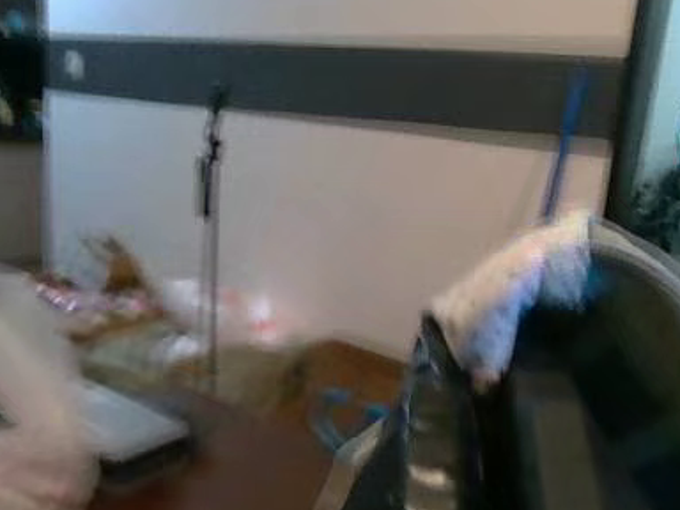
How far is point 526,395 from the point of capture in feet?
0.249

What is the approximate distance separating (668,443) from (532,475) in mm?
33

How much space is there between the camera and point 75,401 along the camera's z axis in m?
0.718

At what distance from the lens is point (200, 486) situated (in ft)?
2.565

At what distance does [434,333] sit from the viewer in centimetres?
8.9

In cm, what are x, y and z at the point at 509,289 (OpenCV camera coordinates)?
(2.0, 0.4, 8.7)

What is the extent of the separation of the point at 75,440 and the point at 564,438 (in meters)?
0.708

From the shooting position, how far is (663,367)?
0.089 meters

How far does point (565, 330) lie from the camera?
8.9cm

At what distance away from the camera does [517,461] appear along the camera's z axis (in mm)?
71

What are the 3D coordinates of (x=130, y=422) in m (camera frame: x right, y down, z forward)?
(-0.226, 0.182, 0.800)

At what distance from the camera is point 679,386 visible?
88 mm

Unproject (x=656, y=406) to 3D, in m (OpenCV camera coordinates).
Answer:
(0.040, 0.019, 0.090)

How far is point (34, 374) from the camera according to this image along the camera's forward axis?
0.677m

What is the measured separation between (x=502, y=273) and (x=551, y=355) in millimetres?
12
